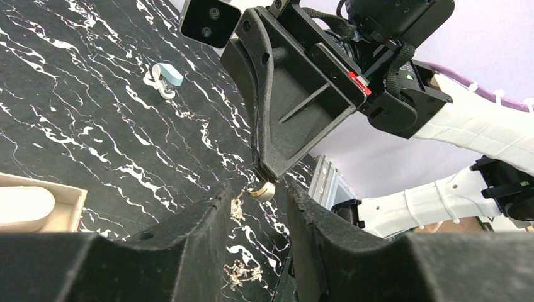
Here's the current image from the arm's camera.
[request] Checking alignment with the white oval cushion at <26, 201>: does the arm go left or right?
[reply] Left.
[request] Checking alignment with the box at <69, 195>: does the arm go left or right?
[reply] Left.
[request] How far forward along the tool axis does the box at <69, 195> sit relative to the gripper's fingertips? Use centimetres.
[reply] Roughly 5.5 centimetres.
[request] Would the gripper still be short of the white oval cushion after advancing 2 centimetres in the direction it points? Yes or no?
[reply] Yes.
